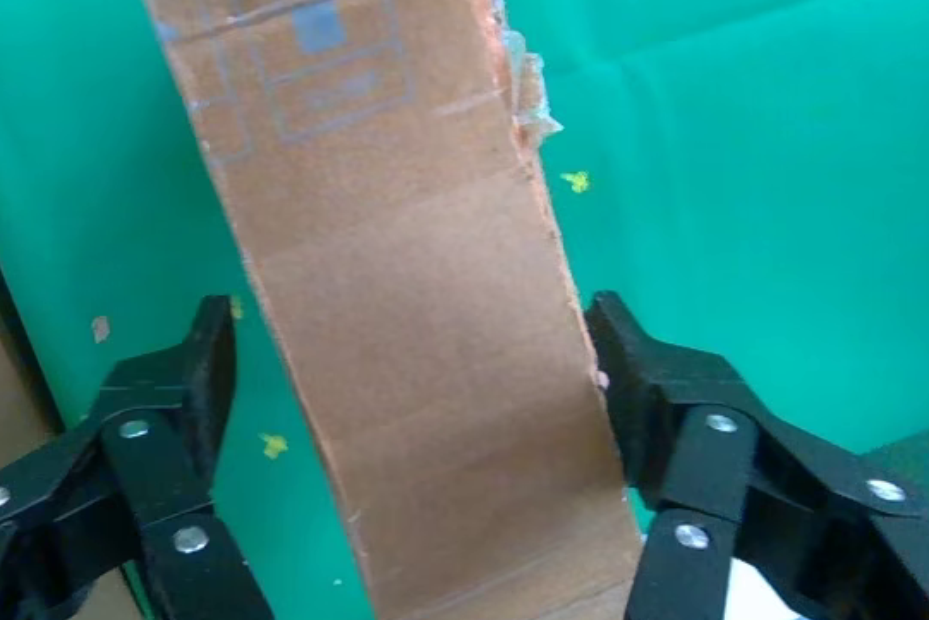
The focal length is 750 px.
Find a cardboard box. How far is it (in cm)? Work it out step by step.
Pixel: (363, 86)
Endpoints: (258, 294), (542, 186)
Apparent span = √((542 − 258)² + (294 − 186)²) = 304 px
True span ≈ 5.0 cm
Depth = focal length × true span / apparent span = 750 × 5.0 / 304 = 12.3 cm
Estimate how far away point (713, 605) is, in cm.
8.0
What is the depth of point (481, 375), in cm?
12.9
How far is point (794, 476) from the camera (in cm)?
10.8
